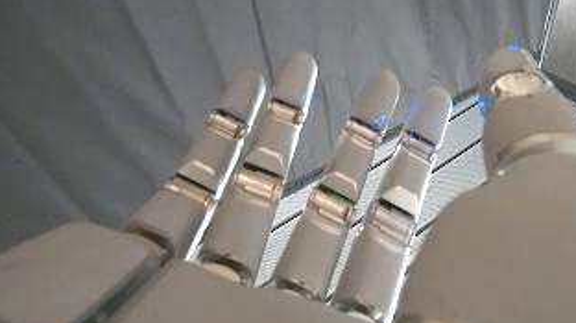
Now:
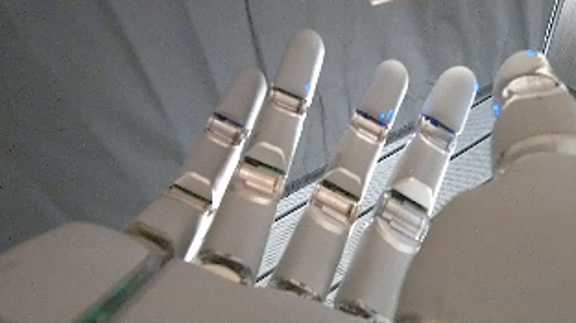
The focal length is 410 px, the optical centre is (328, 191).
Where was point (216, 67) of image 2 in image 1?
[225, 62]
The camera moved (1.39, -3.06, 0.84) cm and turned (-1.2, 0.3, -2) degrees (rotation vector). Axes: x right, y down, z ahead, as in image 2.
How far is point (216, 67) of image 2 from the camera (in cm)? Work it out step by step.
Same point in image 1: (225, 62)
Lens distortion: small, but non-square pixels can throw off triangulation
Depth ≈ 63.1 cm
